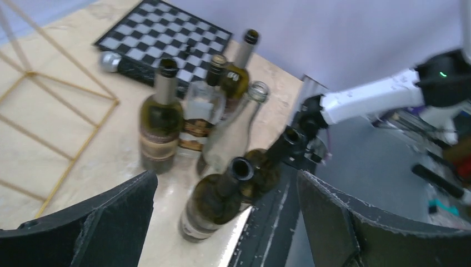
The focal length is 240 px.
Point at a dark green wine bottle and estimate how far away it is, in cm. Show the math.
Pixel: (265, 158)
Edge pixels: (253, 149), (278, 182)
Size in pixels = √((278 - 253)² + (182 - 149)²) = 41 px
Physical size ≈ 6.7 cm
Distance from the camera = focal length · physical size / size in pixels = 240 · 6.7 / 41 = 39.2 cm
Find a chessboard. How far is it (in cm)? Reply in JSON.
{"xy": [159, 33], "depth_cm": 72.6}
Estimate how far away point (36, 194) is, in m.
0.431
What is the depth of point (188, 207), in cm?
36.4
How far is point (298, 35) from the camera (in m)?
0.780
